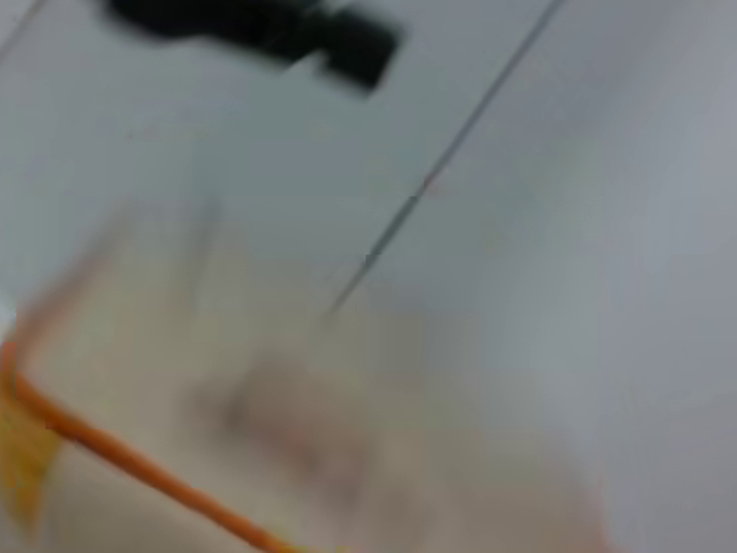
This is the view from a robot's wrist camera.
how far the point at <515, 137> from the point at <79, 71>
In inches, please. 14.4 in.
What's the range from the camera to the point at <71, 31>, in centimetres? 85.6 cm.
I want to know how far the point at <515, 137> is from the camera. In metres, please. 0.656 m.
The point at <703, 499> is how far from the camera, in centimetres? 56.9 cm.
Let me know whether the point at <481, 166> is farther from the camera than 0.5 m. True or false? True.
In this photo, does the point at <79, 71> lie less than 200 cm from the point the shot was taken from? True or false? True.
